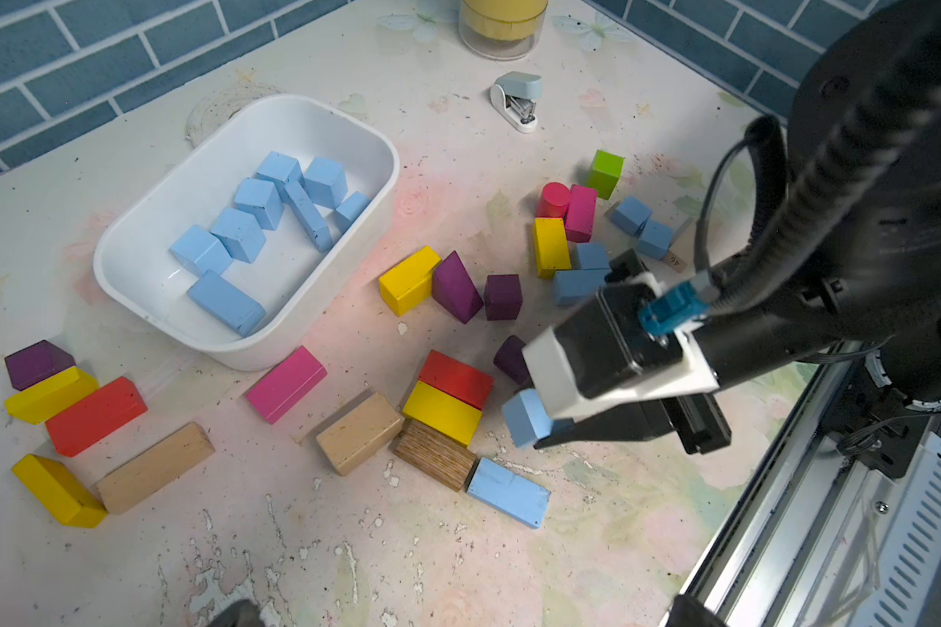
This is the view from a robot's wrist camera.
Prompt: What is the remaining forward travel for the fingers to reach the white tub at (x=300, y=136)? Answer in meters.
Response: about 0.402 meters

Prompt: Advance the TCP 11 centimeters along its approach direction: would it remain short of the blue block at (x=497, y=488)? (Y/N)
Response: Y

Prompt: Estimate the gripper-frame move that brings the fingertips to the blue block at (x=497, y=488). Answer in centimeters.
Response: 2.7 centimeters right, 13.2 centimeters down, 18.1 centimeters forward

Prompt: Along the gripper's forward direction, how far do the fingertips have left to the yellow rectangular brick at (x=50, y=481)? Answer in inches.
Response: about 6.4 inches

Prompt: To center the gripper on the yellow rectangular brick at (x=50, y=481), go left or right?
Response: left

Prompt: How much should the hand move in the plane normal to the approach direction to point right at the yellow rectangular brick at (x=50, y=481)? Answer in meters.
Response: 0.287 meters left, 0.107 meters down

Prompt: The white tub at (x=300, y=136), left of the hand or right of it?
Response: left

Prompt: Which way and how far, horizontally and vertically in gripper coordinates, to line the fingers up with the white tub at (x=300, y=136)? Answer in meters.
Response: 0.161 meters left, 0.094 meters up

